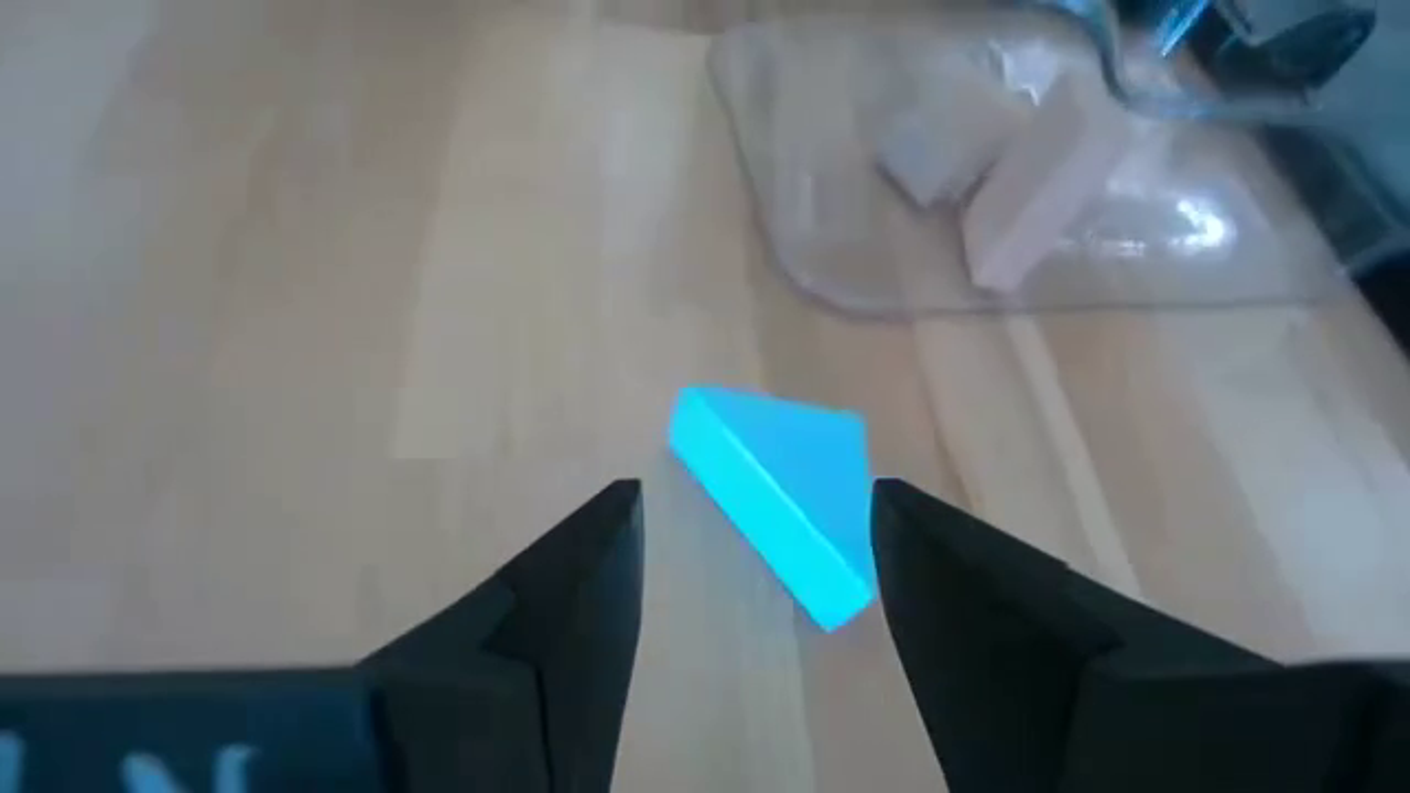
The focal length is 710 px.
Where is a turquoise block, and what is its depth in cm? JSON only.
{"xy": [772, 450], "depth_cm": 15.4}
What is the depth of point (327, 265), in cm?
18.7
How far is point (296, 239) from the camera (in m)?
0.189
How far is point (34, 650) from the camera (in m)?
0.131
